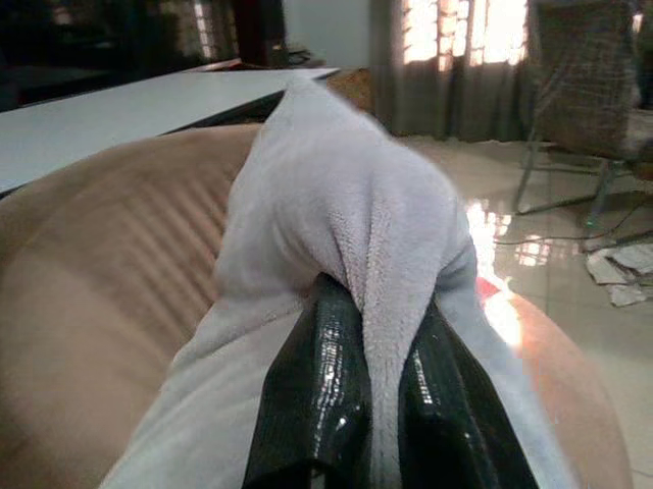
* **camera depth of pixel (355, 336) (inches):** 2.7
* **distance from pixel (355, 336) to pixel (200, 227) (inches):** 21.5
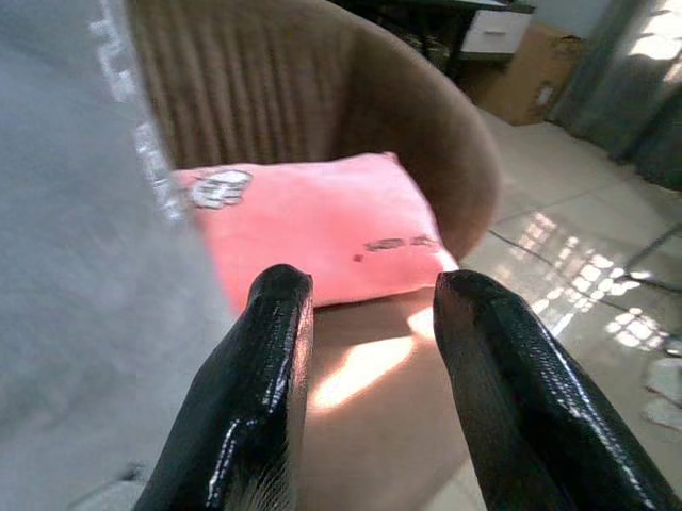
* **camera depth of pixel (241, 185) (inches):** 20.8
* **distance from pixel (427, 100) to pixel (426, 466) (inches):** 20.3
